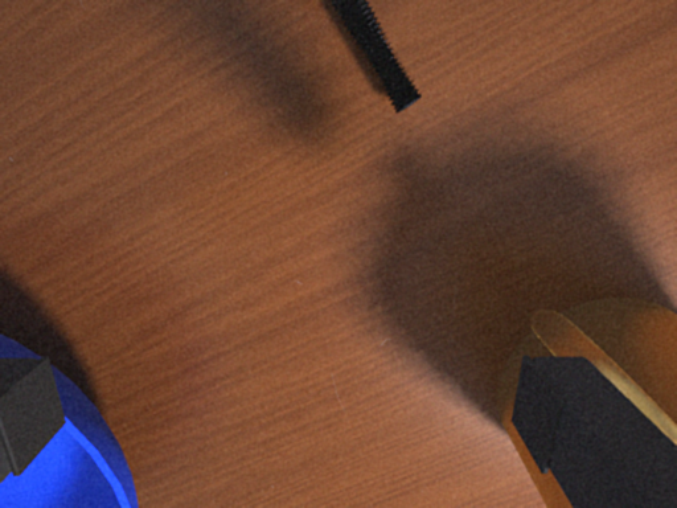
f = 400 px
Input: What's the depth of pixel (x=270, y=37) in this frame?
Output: 5.1 inches
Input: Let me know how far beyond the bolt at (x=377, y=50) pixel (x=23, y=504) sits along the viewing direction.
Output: 2.9 inches
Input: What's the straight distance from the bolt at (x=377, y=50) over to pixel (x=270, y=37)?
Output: 1.4 inches
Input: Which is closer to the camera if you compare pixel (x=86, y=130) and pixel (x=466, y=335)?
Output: pixel (x=86, y=130)
